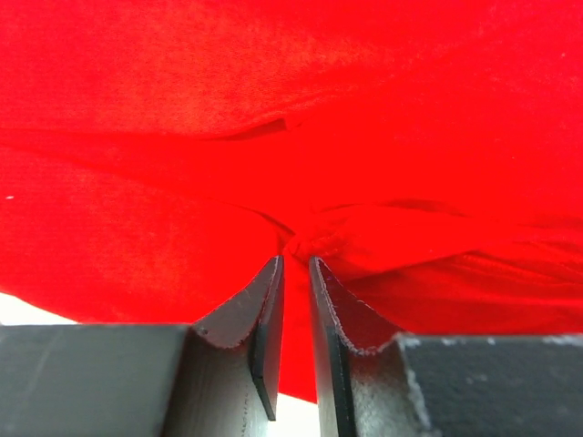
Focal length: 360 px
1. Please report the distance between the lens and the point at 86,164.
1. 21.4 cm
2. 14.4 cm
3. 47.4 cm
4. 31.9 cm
1. 21.4 cm
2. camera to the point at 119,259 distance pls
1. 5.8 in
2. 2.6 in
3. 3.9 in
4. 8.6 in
4. 8.6 in
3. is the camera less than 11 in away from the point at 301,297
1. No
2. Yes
2. Yes
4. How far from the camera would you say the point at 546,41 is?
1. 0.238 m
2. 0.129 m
2. 0.129 m
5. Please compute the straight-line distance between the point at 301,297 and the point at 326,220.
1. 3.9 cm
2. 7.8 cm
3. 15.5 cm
1. 3.9 cm
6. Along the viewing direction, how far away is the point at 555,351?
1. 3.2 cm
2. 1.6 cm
1. 3.2 cm
